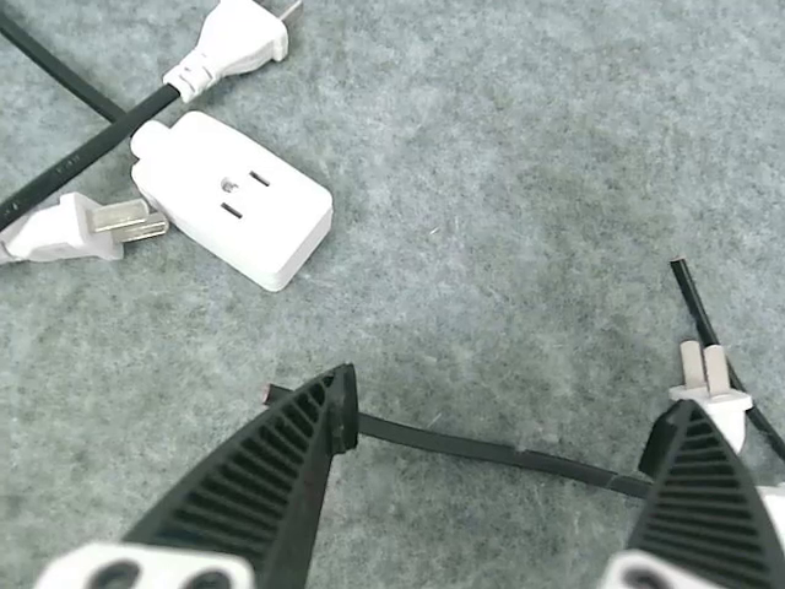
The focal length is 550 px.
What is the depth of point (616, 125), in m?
0.207
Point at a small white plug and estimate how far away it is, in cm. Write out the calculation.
Position in the image: (77, 227)
Edge pixels: (82, 195), (84, 256)
Size in pixels = sqrt((84 - 82)**2 + (256 - 195)**2) = 61 px
Physical size ~ 1.6 cm
Depth = focal length * physical size / size in pixels = 550 * 1.6 / 61 = 14.4 cm
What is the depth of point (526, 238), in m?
0.189
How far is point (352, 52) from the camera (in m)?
0.192
